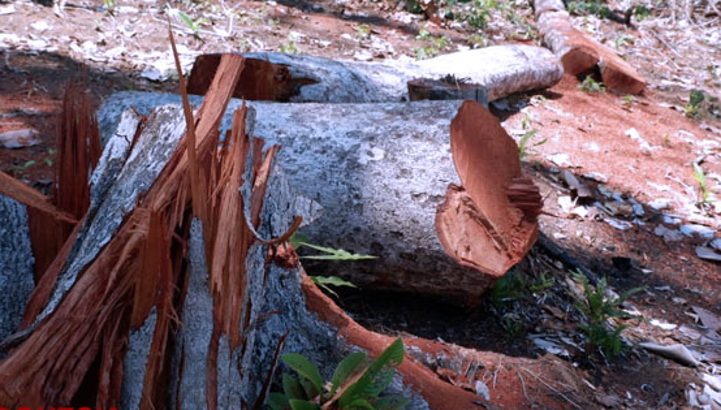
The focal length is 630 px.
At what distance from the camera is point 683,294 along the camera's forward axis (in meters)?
3.43

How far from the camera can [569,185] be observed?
4127mm

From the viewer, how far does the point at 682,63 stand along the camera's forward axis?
7504 mm

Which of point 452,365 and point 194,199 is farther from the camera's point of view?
point 452,365

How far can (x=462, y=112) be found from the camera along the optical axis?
2.65 metres

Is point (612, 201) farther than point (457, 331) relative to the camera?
Yes

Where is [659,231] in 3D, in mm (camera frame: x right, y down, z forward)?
(1829, 158, 4003)

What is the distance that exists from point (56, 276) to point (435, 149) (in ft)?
5.03

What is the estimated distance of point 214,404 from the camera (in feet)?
4.58

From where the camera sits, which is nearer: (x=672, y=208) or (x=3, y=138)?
(x=3, y=138)

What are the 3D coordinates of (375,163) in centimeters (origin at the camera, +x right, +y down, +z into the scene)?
(6, -17, 255)

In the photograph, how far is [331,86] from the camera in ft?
12.2

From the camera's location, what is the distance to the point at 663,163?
4865 mm

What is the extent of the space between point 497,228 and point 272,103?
1.19m

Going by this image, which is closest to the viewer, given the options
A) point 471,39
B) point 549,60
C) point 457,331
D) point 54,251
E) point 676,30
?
point 54,251

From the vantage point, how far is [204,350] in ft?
4.61

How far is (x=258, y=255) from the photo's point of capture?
160cm

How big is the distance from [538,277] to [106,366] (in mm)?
2301

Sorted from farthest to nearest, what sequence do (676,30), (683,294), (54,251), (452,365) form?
(676,30)
(683,294)
(452,365)
(54,251)

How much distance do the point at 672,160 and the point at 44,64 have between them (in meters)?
4.79

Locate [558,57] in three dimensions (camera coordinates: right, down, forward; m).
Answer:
(1.89, -1.41, 6.13)

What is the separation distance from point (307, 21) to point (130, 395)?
219 inches

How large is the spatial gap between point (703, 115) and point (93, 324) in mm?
6040
